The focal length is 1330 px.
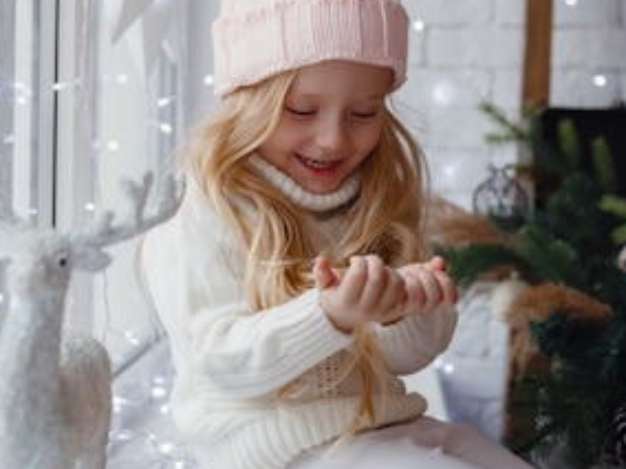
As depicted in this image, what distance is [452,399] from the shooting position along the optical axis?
2607 mm

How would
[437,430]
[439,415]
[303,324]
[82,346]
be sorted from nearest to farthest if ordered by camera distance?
[82,346] → [303,324] → [437,430] → [439,415]

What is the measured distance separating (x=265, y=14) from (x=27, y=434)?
536mm

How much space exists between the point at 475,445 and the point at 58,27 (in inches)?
24.2

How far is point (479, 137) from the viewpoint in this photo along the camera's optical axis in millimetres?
2737

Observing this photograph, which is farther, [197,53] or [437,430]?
[197,53]

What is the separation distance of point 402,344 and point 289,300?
0.48 ft

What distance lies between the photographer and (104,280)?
1.58 m

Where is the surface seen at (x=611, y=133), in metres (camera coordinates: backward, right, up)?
(-2.46, 0.56, 0.19)

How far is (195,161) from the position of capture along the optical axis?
1.21 m

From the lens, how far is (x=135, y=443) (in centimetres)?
155

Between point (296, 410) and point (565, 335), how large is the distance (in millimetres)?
473

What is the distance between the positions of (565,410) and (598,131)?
1.12 meters

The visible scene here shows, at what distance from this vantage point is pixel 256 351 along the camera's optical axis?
108 centimetres

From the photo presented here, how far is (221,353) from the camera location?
1.10 m

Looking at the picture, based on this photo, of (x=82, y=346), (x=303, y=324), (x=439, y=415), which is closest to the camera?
(x=82, y=346)

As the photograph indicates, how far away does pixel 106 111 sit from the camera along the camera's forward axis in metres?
1.88

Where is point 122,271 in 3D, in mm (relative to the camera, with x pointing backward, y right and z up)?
(-1870, -267, -52)

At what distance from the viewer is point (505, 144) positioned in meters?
2.52

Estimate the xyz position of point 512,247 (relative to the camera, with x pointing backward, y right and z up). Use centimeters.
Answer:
(-179, 27, -2)

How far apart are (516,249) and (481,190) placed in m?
0.62

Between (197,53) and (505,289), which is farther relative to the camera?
(197,53)

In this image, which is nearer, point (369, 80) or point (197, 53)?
point (369, 80)
